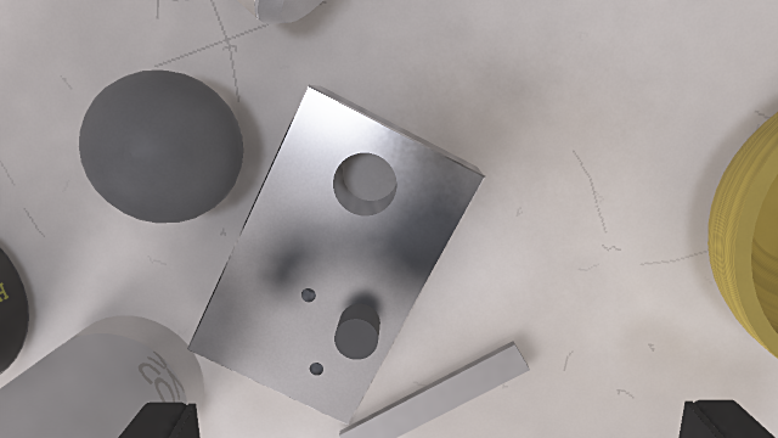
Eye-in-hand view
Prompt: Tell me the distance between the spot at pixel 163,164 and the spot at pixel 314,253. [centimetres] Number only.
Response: 4.7

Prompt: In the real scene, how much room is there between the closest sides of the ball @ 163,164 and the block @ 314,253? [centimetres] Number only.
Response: 0.8

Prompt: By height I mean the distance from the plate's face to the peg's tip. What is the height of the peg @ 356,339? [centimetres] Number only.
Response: 1.1

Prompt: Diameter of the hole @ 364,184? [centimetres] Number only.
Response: 1.8

